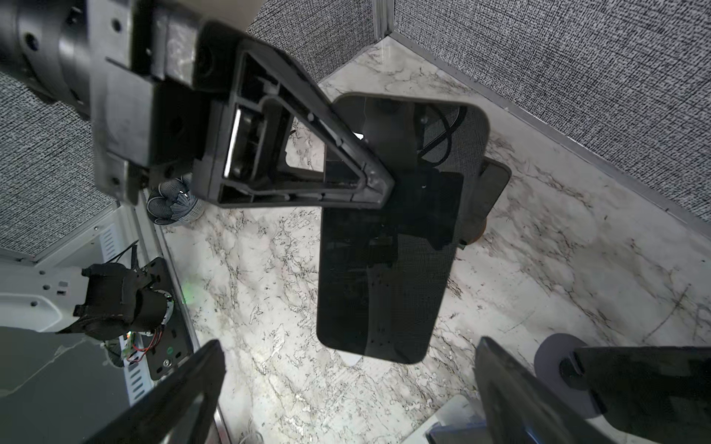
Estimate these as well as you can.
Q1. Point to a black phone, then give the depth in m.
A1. (384,277), 0.138 m

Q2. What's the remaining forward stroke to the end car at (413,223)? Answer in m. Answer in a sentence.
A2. I don't see the end car anywhere in the frame.

